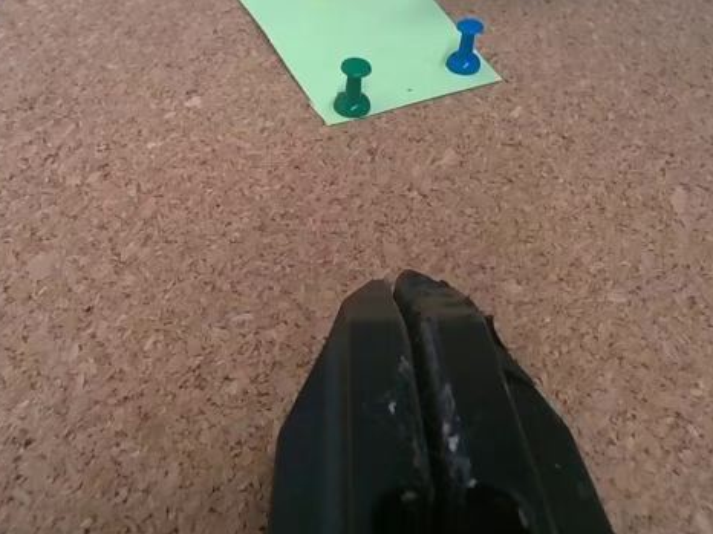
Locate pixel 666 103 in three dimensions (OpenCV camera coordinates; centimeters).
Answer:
(7.8, -4.2, 15.1)

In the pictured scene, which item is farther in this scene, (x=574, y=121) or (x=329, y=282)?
(x=574, y=121)

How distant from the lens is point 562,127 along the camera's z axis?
0.14 metres

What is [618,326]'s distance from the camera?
109 mm

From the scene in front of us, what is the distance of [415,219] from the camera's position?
0.12 meters

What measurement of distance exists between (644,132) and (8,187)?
144 millimetres

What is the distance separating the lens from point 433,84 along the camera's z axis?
0.493 feet

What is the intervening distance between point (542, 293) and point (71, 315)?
0.09 meters

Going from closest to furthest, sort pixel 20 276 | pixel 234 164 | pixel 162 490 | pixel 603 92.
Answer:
pixel 162 490 → pixel 20 276 → pixel 234 164 → pixel 603 92

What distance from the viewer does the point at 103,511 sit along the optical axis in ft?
0.28

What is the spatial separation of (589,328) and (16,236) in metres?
0.11

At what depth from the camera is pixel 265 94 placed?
5.73 inches

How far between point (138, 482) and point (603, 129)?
0.12m

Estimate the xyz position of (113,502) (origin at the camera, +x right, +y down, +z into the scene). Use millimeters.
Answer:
(-35, 34, 87)

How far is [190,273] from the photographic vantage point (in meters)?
0.11

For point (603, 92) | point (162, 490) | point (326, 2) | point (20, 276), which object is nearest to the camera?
point (162, 490)

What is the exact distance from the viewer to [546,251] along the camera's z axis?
0.12 metres

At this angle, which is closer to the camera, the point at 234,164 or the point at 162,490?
the point at 162,490

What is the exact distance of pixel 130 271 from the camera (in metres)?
0.11

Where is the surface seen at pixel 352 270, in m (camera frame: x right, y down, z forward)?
(-0.001, 0.001, 0.114)

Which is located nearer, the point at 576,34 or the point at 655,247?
the point at 655,247

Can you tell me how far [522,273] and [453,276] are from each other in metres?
0.01

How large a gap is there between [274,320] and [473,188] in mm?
52
